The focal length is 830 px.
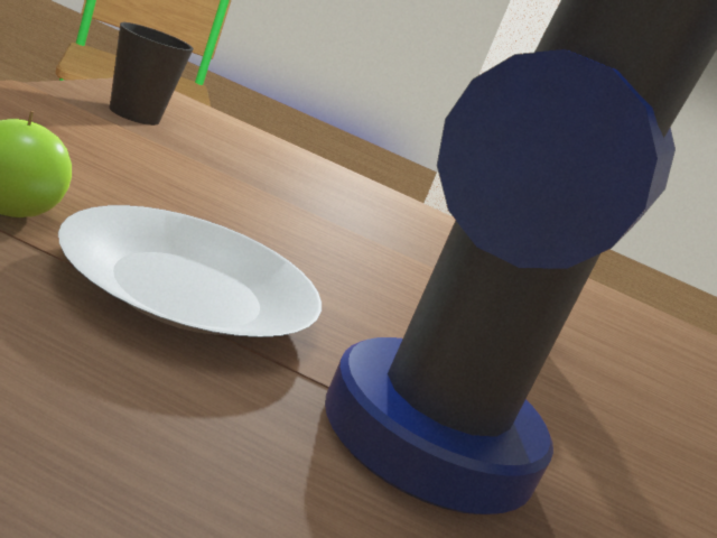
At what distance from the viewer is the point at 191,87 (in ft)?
8.560

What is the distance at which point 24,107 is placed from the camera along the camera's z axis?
0.826 meters

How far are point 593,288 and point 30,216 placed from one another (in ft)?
2.198

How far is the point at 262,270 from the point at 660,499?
329 mm

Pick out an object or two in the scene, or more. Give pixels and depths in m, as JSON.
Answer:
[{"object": "cup", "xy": [146, 72], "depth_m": 0.902}, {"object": "plate", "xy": [189, 271], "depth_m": 0.607}]

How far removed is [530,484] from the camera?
47.3cm

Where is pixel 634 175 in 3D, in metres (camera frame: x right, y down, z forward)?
(0.129, -0.044, 0.387)

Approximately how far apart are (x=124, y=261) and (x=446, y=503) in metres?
0.282

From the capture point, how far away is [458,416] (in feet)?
1.534

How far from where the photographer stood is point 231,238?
2.153 ft

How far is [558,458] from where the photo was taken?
0.567 metres

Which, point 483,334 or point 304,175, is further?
point 304,175

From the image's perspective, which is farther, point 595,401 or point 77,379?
point 595,401

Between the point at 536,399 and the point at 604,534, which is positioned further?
the point at 536,399

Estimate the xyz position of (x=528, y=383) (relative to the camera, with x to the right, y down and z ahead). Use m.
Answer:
(0.098, 0.066, 0.477)

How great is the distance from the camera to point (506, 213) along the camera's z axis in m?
0.416

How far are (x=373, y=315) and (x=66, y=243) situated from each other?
25.0 cm

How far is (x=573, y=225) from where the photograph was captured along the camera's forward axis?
40.3 centimetres
